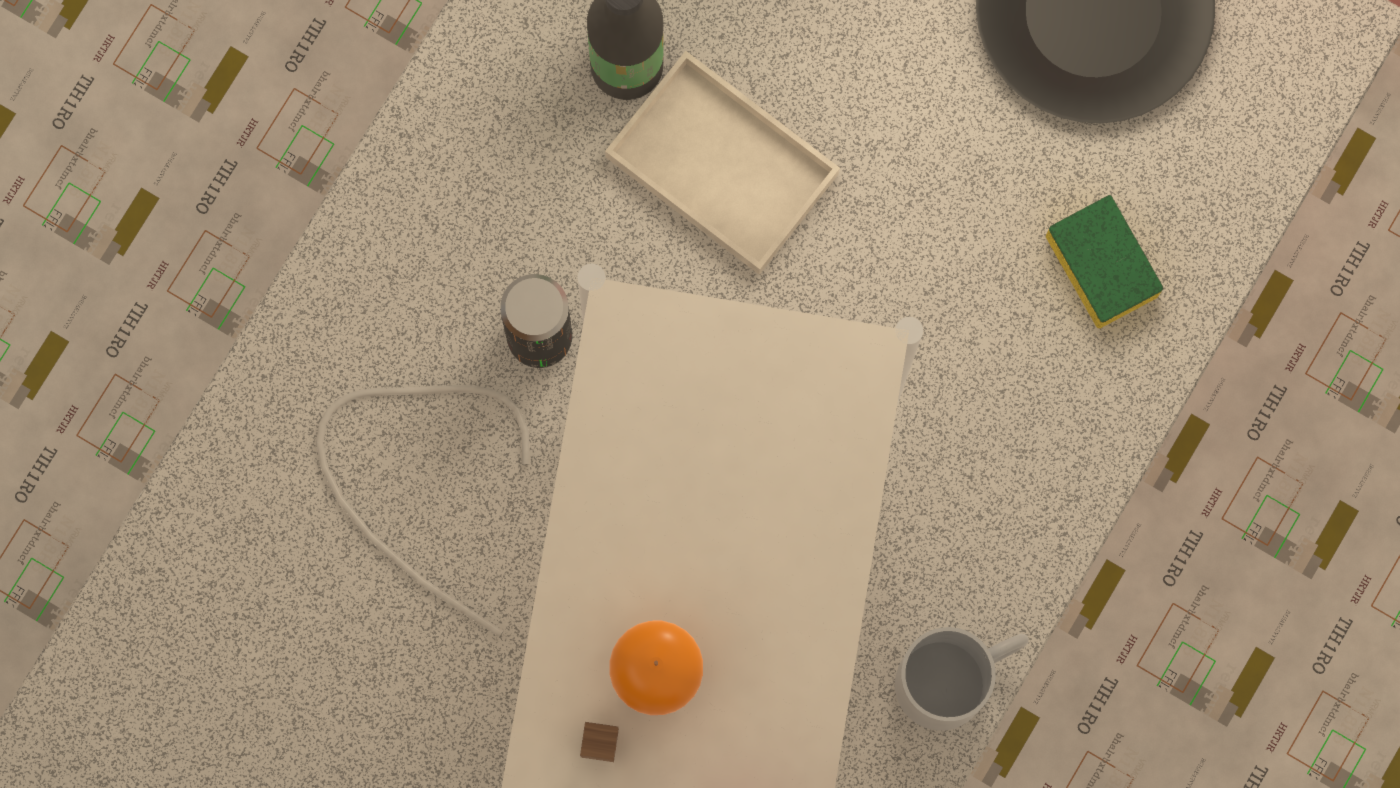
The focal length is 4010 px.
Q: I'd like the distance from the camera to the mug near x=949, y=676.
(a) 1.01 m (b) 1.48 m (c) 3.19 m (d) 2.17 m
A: c
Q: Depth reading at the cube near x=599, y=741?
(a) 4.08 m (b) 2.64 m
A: b
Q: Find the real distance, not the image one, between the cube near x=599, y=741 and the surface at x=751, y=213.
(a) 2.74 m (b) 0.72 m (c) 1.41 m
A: b
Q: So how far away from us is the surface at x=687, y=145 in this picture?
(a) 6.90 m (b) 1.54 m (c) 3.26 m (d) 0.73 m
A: c
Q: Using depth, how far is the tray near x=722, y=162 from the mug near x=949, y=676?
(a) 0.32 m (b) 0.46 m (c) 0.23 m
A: b
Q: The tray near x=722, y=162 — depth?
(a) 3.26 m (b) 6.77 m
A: a
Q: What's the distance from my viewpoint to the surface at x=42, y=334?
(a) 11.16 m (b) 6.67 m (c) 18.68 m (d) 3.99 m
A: d
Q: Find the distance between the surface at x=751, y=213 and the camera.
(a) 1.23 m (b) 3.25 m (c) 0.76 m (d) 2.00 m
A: b
